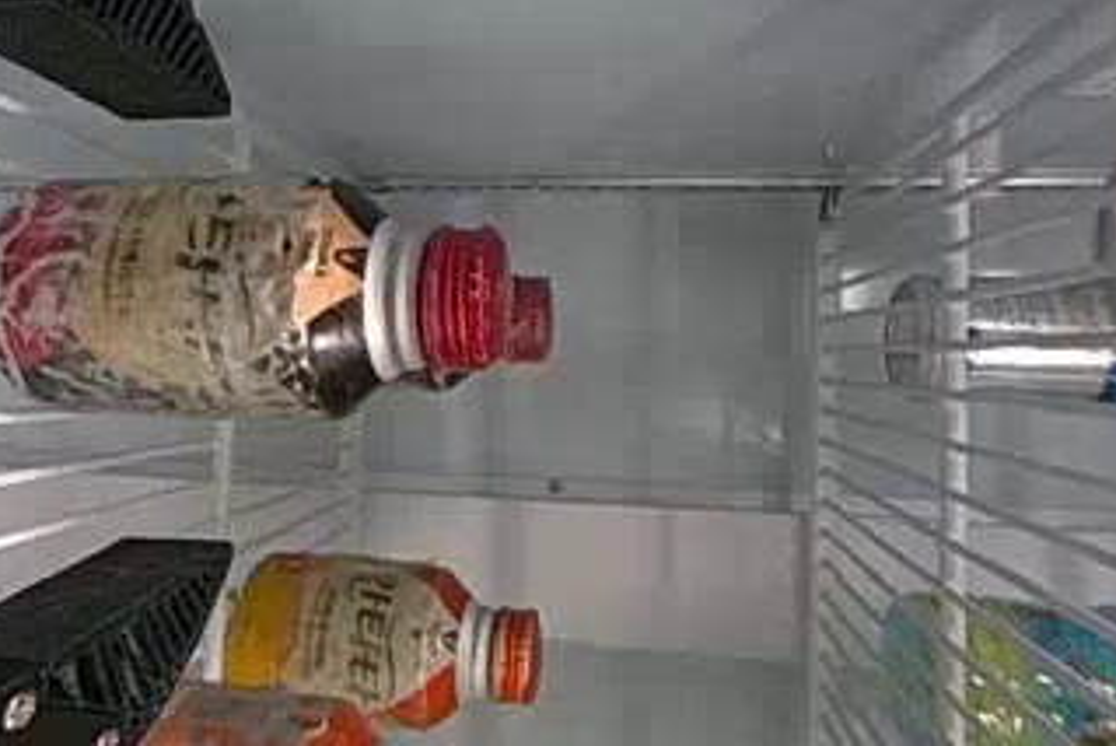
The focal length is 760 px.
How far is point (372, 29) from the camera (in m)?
0.248
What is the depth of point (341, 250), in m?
0.178
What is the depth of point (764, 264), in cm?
45.6
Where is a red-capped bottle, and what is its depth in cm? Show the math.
Position in the image: (211, 299)
Edges: (243, 180), (243, 411)
Size in the image = 411 - 180 = 231 px
Real size: about 5.7 cm
Distance from the camera = focal length * real size / size in the image = 760 * 5.7 / 231 = 18.8 cm
